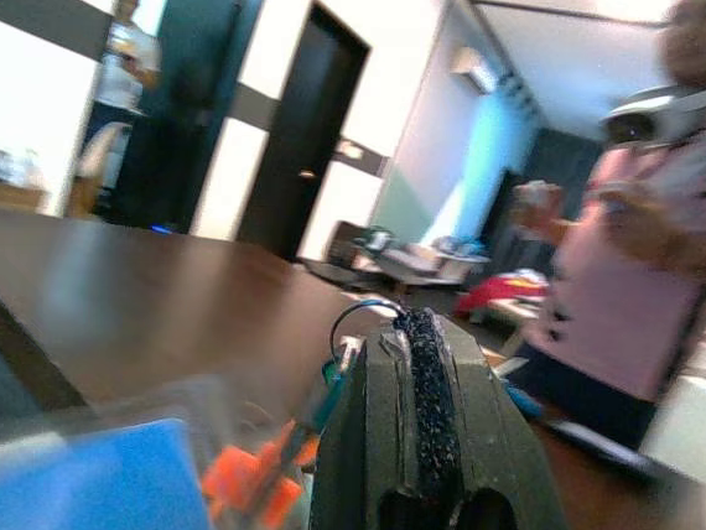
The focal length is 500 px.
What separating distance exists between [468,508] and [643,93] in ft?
3.50

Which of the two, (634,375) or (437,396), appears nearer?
(437,396)

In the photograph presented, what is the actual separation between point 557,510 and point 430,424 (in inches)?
0.80

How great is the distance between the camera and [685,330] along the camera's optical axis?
2.726ft

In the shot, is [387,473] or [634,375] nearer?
[387,473]

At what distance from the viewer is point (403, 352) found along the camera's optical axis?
0.294 feet

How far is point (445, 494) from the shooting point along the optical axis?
0.219ft

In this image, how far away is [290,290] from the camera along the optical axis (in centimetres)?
106.0

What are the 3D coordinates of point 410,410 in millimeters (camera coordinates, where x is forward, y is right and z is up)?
(76, 9, -22)

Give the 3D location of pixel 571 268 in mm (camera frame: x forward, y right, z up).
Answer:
(954, 421, -6)

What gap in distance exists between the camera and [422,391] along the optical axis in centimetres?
8.0

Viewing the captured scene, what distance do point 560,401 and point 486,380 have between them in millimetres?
940

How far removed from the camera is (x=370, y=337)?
94mm

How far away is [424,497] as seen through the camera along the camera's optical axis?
0.218ft

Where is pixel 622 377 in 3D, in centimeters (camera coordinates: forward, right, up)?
(86.8, 47.4, -19.7)

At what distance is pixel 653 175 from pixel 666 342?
296mm

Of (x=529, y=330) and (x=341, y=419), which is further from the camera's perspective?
(x=529, y=330)

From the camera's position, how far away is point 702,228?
827 millimetres

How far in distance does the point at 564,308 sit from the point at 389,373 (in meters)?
0.95

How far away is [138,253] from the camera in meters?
0.91
